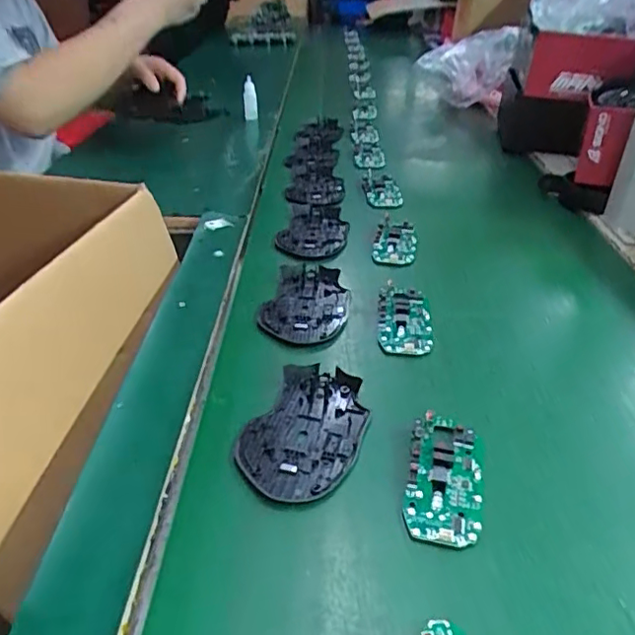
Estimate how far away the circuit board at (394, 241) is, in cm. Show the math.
Edges: (388, 216), (388, 266)
Real size ≈ 5.4 cm
Size in the image = 266 - 216 = 50 px
Focal length ≈ 580 px
Depth = focal length × real size / size in the image = 580 × 5.4 / 50 = 62.6 cm
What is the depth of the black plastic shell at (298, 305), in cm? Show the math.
Edges: (256, 313), (349, 313)
Real size ≈ 8.4 cm
Size in the image = 349 - 256 = 93 px
Depth = focal length × real size / size in the image = 580 × 8.4 / 93 = 52.4 cm
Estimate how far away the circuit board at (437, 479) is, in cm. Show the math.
Edges: (446, 418), (441, 546)
Real size ≈ 7.8 cm
Size in the image = √((446 - 441)² + (546 - 418)²) = 128 px
Depth = focal length × real size / size in the image = 580 × 7.8 / 128 = 35.3 cm
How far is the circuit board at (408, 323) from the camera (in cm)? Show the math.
Edges: (390, 280), (390, 355)
Real size ≈ 6.5 cm
Size in the image = 355 - 280 = 75 px
Depth = focal length × real size / size in the image = 580 × 6.5 / 75 = 50.3 cm
